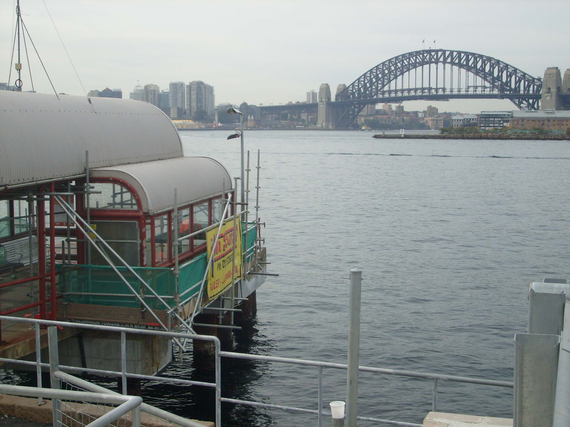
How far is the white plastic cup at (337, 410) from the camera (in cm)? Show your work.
Edge pixels: (337, 400), (337, 418)
True size ≈ 20.6 cm
Apparent size = 418 − 400 = 18 px
Focal length ≈ 620 px
Depth = focal length × true size ÷ apparent size = 620 × 20.6 ÷ 18 = 709.6 cm
